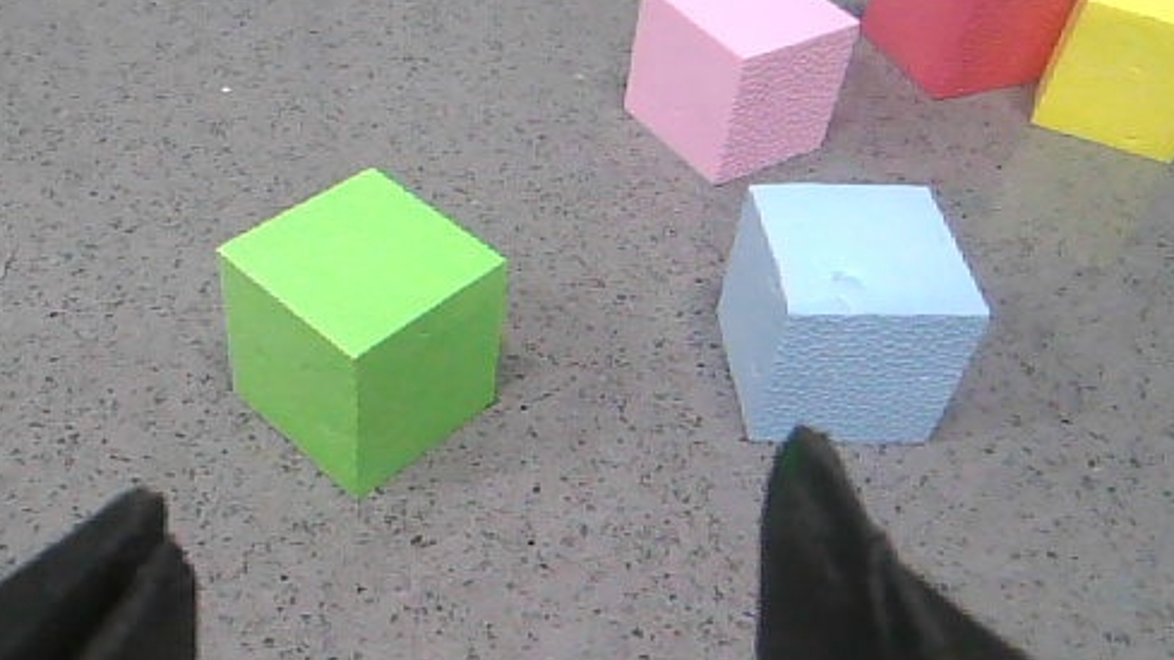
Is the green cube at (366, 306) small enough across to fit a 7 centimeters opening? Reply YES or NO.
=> NO
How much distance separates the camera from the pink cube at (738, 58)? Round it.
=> 44 centimeters
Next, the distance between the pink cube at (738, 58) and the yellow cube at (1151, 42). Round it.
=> 18 centimeters
